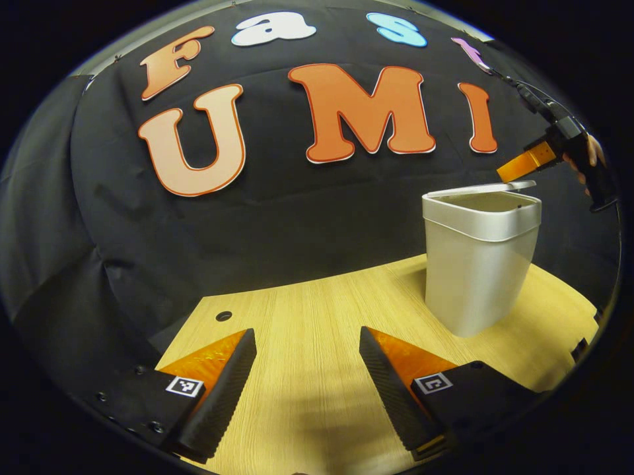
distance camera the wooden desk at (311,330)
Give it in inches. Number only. 8.0
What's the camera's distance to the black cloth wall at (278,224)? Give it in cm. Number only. 22.4
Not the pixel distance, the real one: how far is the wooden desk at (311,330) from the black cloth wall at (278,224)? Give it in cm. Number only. 13.4
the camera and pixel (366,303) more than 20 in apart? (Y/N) N
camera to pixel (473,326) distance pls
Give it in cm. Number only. 13.5
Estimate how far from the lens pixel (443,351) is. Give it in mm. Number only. 140
